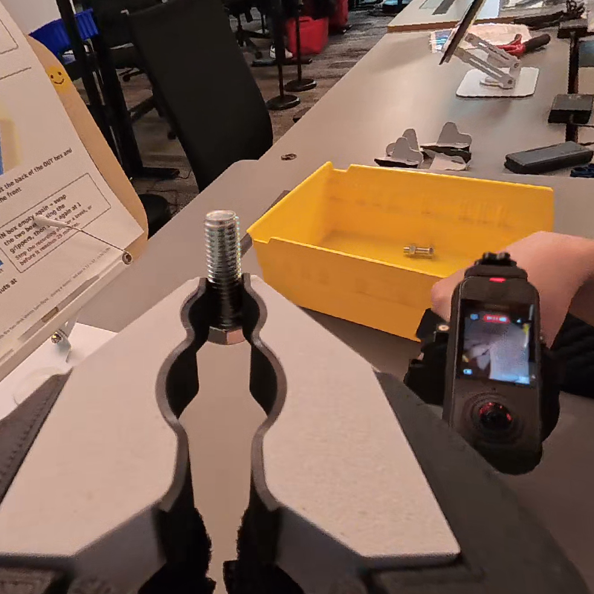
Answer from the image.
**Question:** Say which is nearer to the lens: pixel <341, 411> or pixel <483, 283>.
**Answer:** pixel <341, 411>

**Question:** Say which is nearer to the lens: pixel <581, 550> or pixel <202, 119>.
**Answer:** pixel <581, 550>

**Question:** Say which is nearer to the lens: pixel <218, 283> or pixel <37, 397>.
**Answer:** pixel <37, 397>

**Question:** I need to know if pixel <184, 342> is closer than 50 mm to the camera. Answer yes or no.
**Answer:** No

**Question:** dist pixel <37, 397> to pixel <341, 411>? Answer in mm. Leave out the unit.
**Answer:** 55

